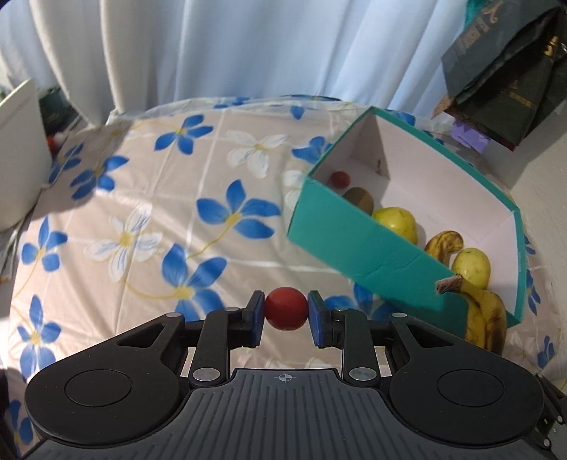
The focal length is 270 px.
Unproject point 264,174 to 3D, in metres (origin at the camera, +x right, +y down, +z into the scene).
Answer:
(-0.029, -0.086, 0.376)

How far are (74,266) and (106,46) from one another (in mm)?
363

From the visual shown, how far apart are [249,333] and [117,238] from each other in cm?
27.5

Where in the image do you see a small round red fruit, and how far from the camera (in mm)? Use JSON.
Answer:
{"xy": [286, 313], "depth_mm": 140}

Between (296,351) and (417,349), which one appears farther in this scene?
(296,351)

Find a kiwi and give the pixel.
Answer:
[360,200]

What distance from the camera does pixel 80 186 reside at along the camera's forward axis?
31.8 centimetres

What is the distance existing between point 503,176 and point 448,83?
12.28 inches

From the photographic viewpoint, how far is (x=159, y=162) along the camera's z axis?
36.3 centimetres

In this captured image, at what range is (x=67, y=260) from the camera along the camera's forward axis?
25.9 centimetres

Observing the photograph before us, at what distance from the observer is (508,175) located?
0.476 metres

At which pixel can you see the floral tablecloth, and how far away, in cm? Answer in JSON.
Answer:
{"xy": [160, 212], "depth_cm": 31.7}

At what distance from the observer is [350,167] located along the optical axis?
1.345 feet

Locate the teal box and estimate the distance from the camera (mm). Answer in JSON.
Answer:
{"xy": [354, 241], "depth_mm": 254}

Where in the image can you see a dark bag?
[503,71]

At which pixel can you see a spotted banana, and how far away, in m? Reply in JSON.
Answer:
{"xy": [443, 244], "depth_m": 0.317}

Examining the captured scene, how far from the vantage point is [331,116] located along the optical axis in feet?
1.523

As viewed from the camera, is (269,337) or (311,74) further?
(311,74)

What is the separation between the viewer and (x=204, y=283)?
0.919 feet

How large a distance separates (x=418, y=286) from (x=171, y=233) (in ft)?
0.945

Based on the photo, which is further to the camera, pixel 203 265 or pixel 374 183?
pixel 374 183

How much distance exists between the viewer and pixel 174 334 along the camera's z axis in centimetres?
8.0

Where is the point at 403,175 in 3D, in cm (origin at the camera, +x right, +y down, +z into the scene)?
(19.3, -9.5, 39.1)
